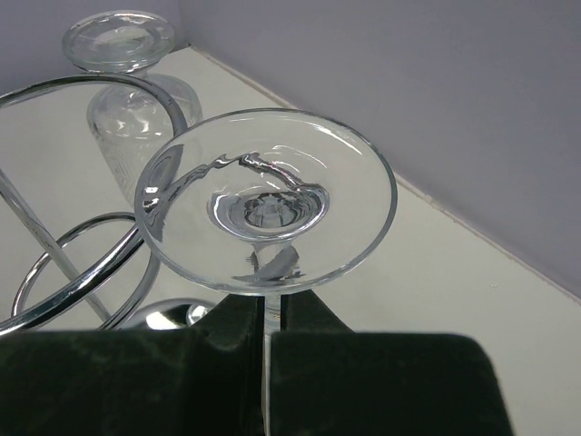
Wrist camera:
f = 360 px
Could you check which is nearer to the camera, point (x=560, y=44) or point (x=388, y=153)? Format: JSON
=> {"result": "point (x=560, y=44)"}
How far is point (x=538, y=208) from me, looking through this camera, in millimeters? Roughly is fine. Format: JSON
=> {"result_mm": 343}
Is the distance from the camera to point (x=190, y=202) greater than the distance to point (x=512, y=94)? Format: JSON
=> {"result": false}
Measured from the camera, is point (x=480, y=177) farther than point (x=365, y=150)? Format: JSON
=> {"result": true}
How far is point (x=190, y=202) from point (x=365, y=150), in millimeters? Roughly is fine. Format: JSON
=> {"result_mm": 65}
